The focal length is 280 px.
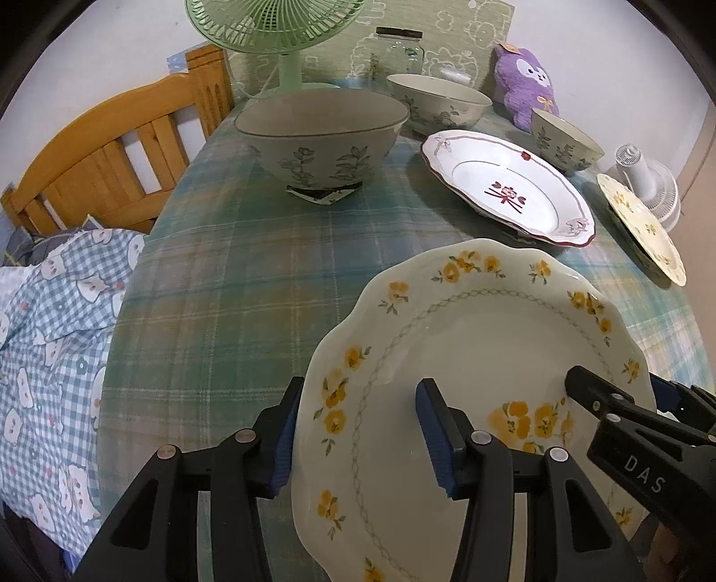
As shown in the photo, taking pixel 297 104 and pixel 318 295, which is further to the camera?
pixel 297 104

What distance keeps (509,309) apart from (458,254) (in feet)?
0.148

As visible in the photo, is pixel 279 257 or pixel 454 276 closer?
pixel 454 276

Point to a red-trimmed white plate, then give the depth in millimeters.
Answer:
(505, 183), 229 millimeters

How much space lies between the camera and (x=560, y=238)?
15.4 cm

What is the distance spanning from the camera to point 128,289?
0.155 m

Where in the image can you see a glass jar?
(400, 49)

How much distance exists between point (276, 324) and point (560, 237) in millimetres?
201

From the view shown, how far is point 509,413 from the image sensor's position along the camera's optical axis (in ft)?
0.399

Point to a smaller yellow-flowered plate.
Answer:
(645, 223)

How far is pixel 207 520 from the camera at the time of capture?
0.093m

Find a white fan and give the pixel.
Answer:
(645,183)

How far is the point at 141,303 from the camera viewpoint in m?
0.150

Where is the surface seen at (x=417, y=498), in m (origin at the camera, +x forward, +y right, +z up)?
(0.099, 0.025, -0.082)

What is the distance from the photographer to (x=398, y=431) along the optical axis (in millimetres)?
113

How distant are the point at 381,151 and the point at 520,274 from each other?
117 mm

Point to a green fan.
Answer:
(278,32)

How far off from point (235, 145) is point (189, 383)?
0.915 feet

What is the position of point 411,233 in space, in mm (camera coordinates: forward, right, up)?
(189, 36, 56)

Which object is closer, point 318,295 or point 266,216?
point 318,295

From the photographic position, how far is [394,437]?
11.1 cm

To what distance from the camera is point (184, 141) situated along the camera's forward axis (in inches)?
16.91

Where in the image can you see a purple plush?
(528, 85)
